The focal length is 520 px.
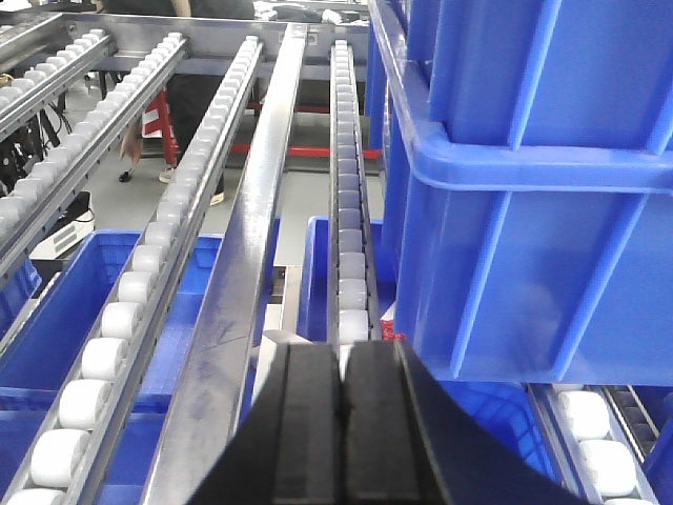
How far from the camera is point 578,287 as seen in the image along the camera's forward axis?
290 mm

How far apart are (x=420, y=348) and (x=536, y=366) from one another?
0.074 meters

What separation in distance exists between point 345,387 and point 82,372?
30.4cm

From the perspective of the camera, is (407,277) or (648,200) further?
(407,277)

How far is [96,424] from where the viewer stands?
12.20 inches

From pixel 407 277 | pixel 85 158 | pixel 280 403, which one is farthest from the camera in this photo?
pixel 85 158

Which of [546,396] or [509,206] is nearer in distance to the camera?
[509,206]

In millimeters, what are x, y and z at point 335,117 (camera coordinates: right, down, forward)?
(0, -173, 766)

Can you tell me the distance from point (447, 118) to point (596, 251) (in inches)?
4.20

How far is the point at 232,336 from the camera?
33.6 centimetres

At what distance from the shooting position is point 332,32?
1013mm

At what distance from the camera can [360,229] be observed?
0.514m

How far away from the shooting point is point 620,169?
0.231 metres

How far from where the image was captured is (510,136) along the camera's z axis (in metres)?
0.239

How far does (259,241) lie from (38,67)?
1.905 ft

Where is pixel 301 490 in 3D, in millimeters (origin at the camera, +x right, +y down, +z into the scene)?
(-5, 34, 69)

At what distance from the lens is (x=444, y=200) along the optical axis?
25.8cm

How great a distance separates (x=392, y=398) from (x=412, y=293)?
243 millimetres

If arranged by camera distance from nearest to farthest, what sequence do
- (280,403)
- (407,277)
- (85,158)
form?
1. (280,403)
2. (407,277)
3. (85,158)

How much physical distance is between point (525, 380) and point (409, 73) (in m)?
0.207

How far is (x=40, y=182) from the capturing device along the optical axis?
540 millimetres

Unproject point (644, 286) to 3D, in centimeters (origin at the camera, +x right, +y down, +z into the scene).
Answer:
(16.9, 2.9, 28.6)

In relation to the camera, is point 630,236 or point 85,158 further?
point 85,158
